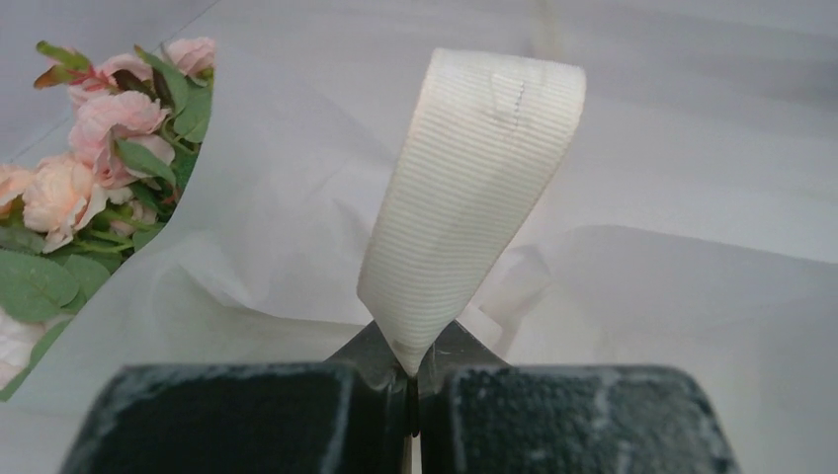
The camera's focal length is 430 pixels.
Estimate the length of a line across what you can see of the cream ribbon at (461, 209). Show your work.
Physical span: about 2.5 cm
Edge pixels: (388, 185), (518, 229)
Apparent span = sqrt((518 - 388)^2 + (229 - 185)^2) = 137 px
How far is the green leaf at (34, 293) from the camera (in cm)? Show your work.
Physical span: about 3.7 cm
Edge pixels: (29, 322), (42, 258)
Apparent span = sqrt((42 - 29)^2 + (322 - 258)^2) = 65 px
Distance = focal length * physical span / apparent span = 430 * 3.7 / 65 = 24.5 cm
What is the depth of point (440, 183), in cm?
7.2
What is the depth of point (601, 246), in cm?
27.9
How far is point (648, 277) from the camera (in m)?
0.263
